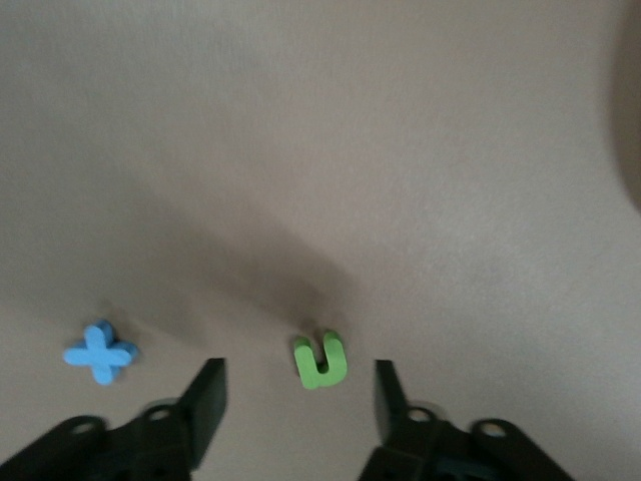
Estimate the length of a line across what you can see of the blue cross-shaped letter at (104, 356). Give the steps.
Actual span ≈ 2.1 cm
Edges: (85, 340), (119, 369)
Span in the image = √((119 - 85)² + (369 - 340)²) = 45 px
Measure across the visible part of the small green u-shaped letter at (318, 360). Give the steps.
Actual span ≈ 2.3 cm
Edges: (296, 365), (345, 355)
Span in the image = √((345 - 296)² + (365 - 355)²) = 50 px
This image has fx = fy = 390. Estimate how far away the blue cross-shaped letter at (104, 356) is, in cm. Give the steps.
Depth = focal length · actual span / span in the image = 390 · 2.1 / 45 = 18.2 cm
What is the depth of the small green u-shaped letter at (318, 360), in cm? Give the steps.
Depth = focal length · actual span / span in the image = 390 · 2.3 / 50 = 17.9 cm
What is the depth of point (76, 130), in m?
0.160
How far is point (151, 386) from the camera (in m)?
0.190
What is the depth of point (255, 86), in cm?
16.0
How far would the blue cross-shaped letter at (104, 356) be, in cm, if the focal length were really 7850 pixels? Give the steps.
Depth = focal length · actual span / span in the image = 7850 · 2.1 / 45 = 366.3 cm
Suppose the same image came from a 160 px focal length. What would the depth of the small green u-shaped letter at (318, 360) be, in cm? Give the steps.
Depth = focal length · actual span / span in the image = 160 · 2.3 / 50 = 7.4 cm
